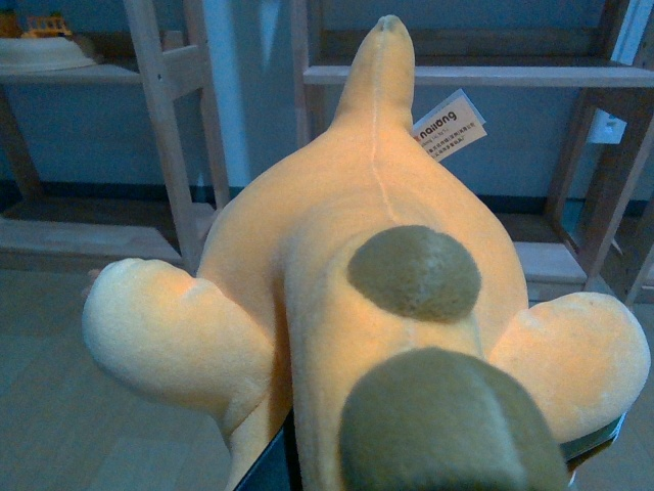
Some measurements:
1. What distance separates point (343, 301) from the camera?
64 mm.
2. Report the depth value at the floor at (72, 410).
725 mm.
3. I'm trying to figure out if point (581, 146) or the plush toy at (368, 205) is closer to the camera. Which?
The plush toy at (368, 205).
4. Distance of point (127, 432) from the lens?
691 mm.
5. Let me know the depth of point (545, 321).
116 mm.
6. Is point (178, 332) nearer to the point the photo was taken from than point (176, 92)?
Yes.
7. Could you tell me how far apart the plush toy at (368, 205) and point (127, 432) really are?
760 mm.
